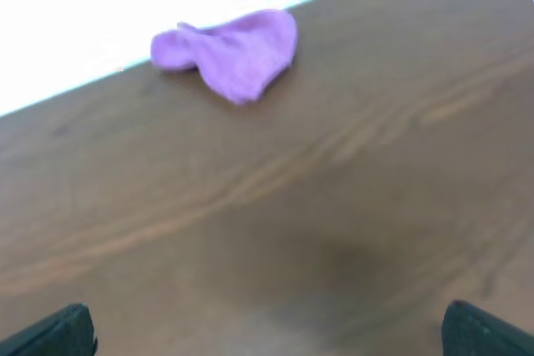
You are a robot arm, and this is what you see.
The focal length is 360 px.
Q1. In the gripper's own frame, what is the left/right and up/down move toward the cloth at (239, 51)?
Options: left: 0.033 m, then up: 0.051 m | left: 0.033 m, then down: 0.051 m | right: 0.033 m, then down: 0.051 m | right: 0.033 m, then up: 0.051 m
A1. left: 0.033 m, then up: 0.051 m

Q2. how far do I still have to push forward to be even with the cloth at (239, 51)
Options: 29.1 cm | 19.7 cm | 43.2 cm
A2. 43.2 cm

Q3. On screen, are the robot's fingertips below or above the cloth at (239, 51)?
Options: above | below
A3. below

